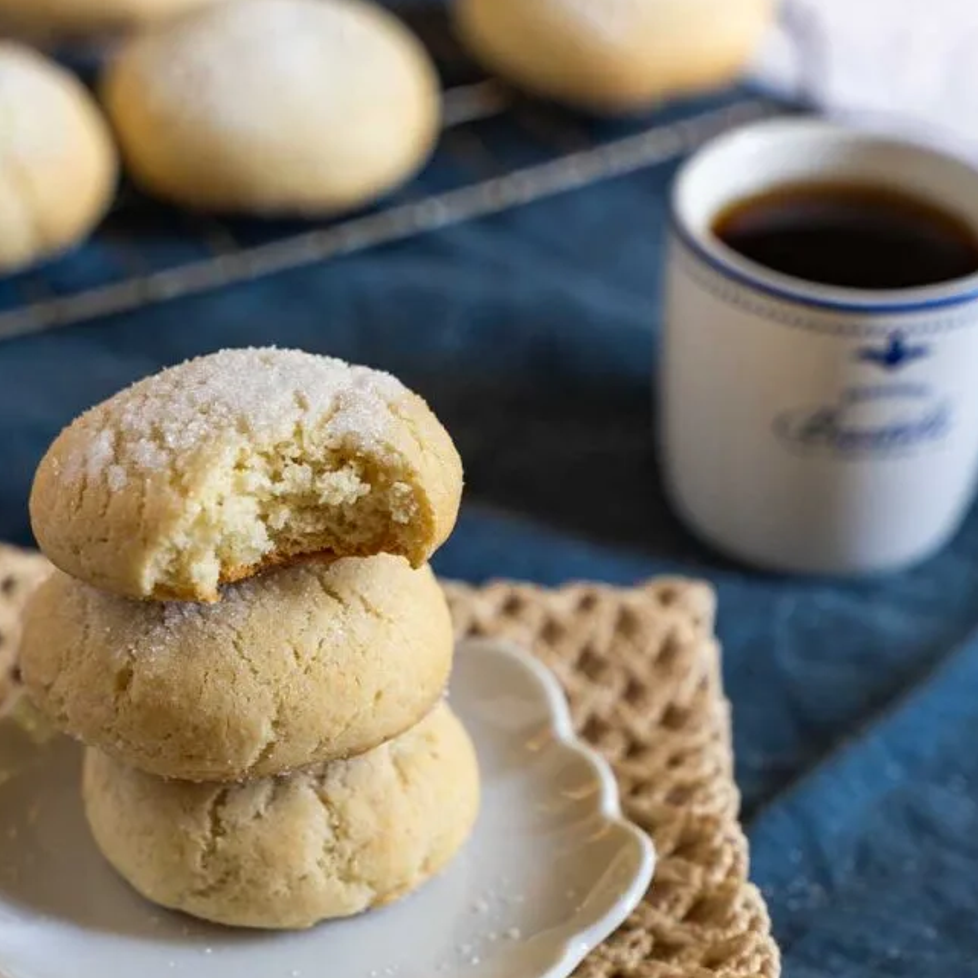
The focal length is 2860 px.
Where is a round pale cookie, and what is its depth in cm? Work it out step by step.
Position in the image: (244, 473)
Endpoints: (29, 502), (453, 447)
Apparent size = √((453 − 29)² + (502 − 447)²) = 428 px
Physical size ≈ 6.1 cm
Distance from the camera = focal length × physical size / apparent size = 2860 × 6.1 / 428 = 40.8 cm
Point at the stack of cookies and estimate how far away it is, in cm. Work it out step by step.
Position in the image: (258, 635)
Endpoints: (218, 354), (296, 925)
Apparent size = √((296 − 218)² + (925 − 354)²) = 576 px
Physical size ≈ 8.5 cm
Distance from the camera = focal length × physical size / apparent size = 2860 × 8.5 / 576 = 42.2 cm
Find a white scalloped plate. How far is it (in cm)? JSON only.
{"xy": [324, 969], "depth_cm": 43.9}
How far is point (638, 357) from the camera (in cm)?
64.5
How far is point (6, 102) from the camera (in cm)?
64.5
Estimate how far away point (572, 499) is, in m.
0.60
